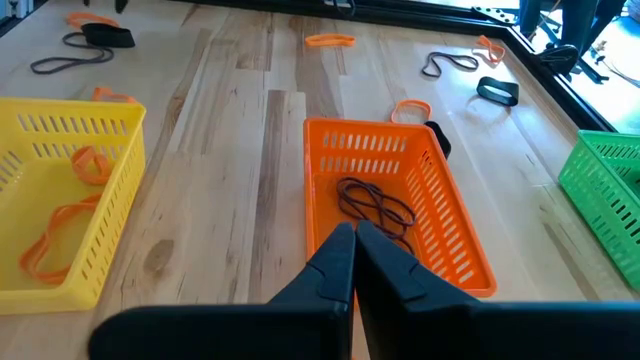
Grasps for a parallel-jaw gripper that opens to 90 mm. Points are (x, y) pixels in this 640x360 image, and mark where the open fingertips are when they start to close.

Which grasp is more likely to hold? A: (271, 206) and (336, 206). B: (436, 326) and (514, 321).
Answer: A

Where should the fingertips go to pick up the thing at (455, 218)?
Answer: [[278, 177], [328, 182]]

